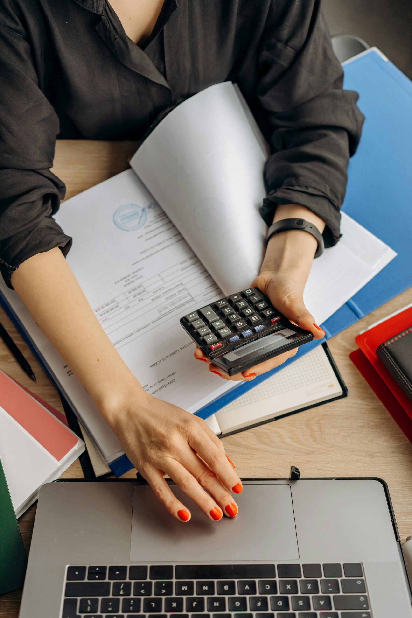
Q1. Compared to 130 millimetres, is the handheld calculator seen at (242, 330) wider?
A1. No

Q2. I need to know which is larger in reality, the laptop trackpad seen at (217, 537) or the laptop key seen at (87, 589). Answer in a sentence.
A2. In actual size, the bigger of the laptop key seen at (87, 589) and the laptop trackpad seen at (217, 537) is the laptop trackpad.

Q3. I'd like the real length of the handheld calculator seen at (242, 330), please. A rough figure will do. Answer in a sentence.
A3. A ruler laid along the handheld calculator seen at (242, 330) would read about 134 millimetres.

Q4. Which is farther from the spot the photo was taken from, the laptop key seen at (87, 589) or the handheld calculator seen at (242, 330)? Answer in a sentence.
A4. Depth comparison of the laptop key seen at (87, 589) and the handheld calculator seen at (242, 330): the farther is the handheld calculator.

